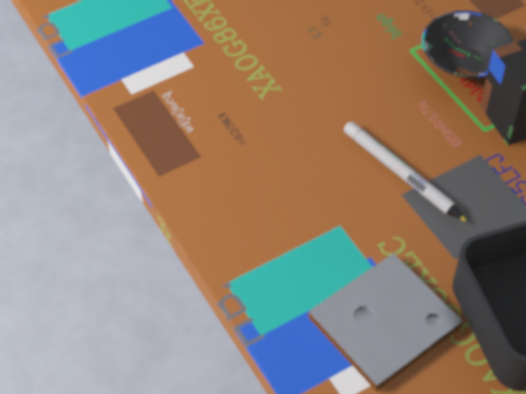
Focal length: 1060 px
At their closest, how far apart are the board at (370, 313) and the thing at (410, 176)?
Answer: 7 cm
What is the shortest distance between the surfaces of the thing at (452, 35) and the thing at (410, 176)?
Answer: 10 cm
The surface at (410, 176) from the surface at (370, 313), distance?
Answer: 14 cm
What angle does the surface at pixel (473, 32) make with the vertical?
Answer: 46 deg
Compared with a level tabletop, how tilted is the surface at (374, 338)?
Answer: 0 deg
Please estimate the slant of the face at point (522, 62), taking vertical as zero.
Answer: 90 deg
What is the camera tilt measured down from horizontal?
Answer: 54 deg
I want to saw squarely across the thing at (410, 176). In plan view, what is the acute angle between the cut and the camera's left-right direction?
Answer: 41 deg
